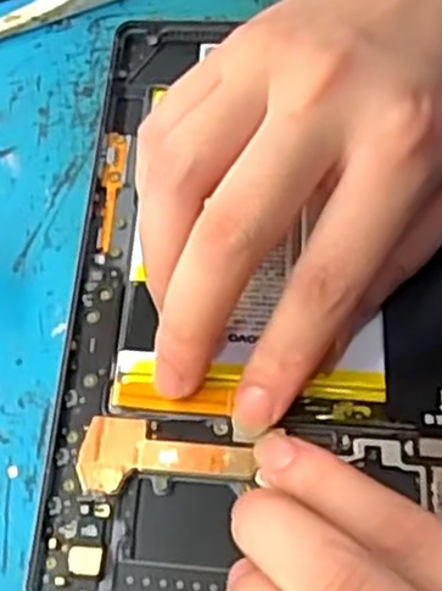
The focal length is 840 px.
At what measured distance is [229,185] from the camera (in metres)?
0.218

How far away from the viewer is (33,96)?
30.2cm

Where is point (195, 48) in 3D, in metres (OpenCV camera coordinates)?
(-0.010, -0.092, 0.310)

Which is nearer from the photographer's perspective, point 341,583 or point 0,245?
point 341,583

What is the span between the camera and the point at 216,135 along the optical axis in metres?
0.222

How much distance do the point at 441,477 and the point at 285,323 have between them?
0.060m

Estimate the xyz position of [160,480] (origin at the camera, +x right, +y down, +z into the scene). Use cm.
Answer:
(-1.7, 5.2, 23.8)

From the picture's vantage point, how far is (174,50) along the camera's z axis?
30.9 cm

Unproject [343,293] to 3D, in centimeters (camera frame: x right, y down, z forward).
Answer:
(3.2, -0.1, 22.4)

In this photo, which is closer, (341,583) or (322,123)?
(341,583)

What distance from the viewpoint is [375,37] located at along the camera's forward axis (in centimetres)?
23.1

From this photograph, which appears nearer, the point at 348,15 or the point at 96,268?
the point at 348,15

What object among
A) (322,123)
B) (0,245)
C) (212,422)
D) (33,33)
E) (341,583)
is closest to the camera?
(341,583)

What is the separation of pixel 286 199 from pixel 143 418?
0.077m

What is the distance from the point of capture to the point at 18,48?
0.312 metres

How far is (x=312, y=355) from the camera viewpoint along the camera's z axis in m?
0.230

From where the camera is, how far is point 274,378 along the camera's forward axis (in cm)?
23.3

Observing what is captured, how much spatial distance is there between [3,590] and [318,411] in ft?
0.331

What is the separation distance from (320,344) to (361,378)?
0.086ft

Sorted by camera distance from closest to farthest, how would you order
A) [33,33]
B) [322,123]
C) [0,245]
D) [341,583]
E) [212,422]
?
[341,583] → [322,123] → [212,422] → [0,245] → [33,33]

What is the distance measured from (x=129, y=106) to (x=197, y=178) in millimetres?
90

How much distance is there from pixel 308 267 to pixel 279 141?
0.034 meters

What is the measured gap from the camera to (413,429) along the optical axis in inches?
9.52
